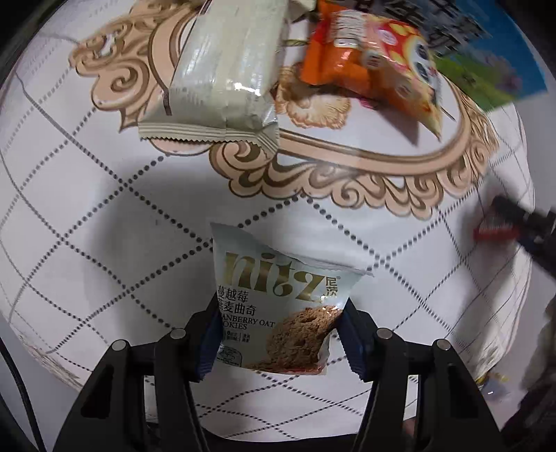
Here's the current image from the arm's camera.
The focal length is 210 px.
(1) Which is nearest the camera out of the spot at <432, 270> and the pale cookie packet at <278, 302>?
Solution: the pale cookie packet at <278, 302>
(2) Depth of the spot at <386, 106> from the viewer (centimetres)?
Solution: 10.5 cm
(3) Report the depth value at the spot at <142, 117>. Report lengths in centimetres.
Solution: 8.7 cm
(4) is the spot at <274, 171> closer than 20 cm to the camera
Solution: yes
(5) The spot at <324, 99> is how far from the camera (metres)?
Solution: 0.100 m
